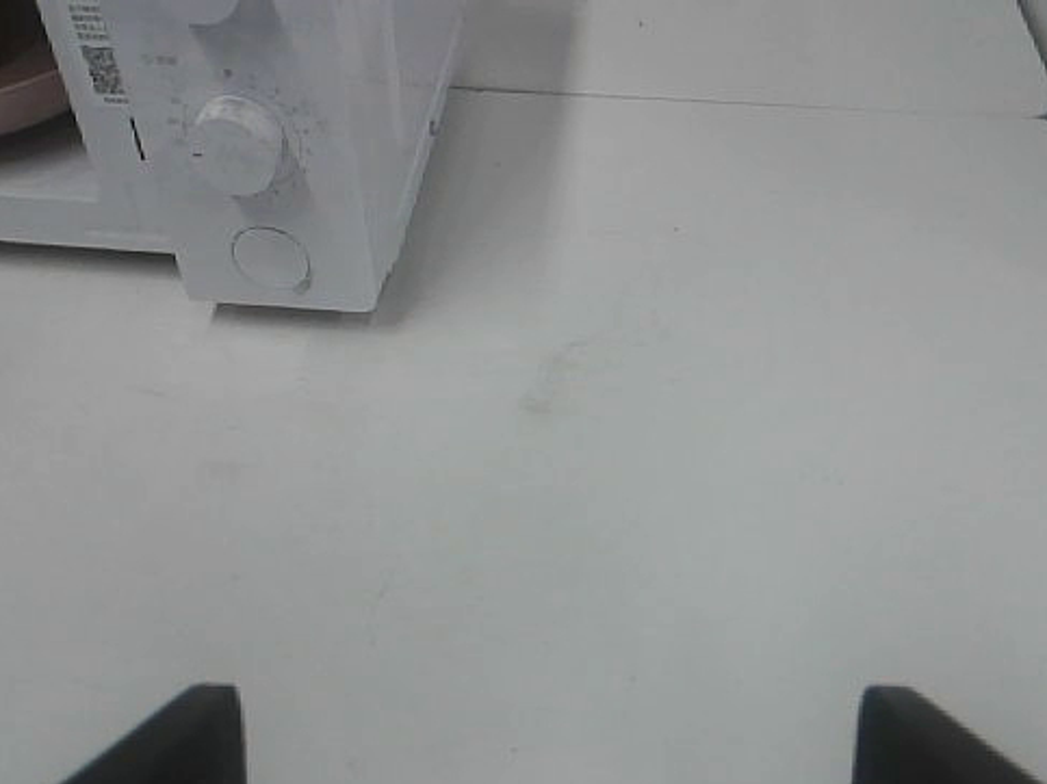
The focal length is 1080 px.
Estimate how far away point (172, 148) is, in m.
0.465
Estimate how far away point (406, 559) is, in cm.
44.0
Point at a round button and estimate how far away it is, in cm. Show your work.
Position in the image: (237, 139)
Endpoints: (214, 187), (260, 106)
Span in the image = sqrt((260 - 214)^2 + (187 - 106)^2) = 93 px
Real span: about 4.0 cm
Distance = focal length * real span / span in the image = 1080 * 4.0 / 93 = 46.5 cm
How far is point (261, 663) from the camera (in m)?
0.407
